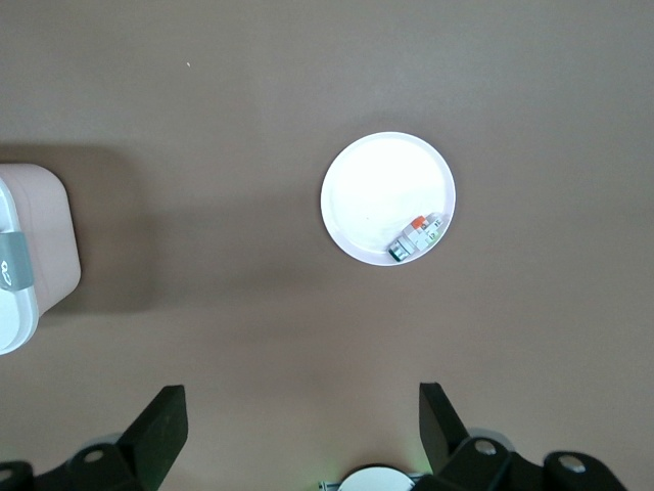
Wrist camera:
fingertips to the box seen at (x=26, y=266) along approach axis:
277 mm
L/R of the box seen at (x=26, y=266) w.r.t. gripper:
left
